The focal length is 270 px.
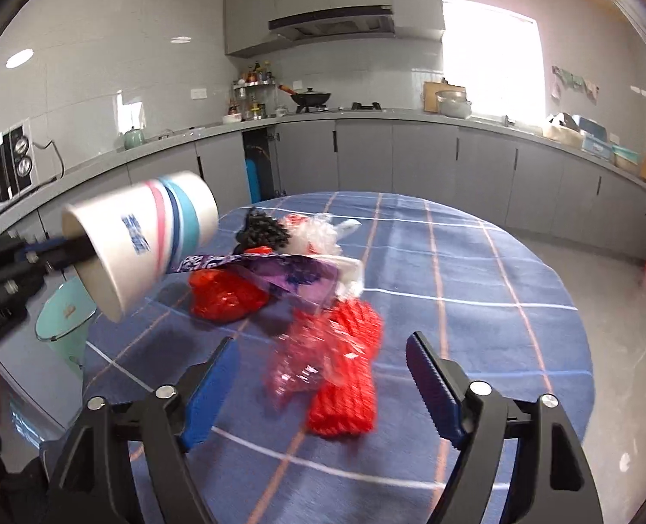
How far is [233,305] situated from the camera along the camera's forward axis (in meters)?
0.230

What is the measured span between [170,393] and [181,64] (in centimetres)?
216.0

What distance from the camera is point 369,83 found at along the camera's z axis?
1832 millimetres

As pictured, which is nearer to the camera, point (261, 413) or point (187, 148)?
point (261, 413)

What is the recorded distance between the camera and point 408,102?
1.825 meters

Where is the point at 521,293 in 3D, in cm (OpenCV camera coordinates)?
(22.2, 3.4, 23.4)

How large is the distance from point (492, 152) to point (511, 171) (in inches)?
7.42

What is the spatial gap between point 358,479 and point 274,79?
8.635 ft

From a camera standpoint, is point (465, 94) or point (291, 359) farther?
point (465, 94)

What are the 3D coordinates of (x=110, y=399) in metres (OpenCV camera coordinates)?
(-0.173, 0.110, 0.141)

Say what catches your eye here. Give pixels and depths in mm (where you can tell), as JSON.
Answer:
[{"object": "red mesh net", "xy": [349, 374]}, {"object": "clear pink wrapper", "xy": [297, 364]}, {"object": "purple wrapper", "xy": [289, 275], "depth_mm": 200}, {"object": "blue checked cloth", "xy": [474, 288], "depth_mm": 256}, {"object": "red plastic bag", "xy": [224, 296], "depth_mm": 225}, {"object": "black net", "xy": [263, 233]}]

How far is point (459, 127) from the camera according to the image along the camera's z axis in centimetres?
136.0

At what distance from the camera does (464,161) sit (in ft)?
4.791

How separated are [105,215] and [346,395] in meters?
0.158

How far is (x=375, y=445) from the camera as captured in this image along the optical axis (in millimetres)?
130

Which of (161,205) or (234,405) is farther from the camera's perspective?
(234,405)

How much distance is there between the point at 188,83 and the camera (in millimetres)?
1446

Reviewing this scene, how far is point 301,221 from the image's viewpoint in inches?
11.60
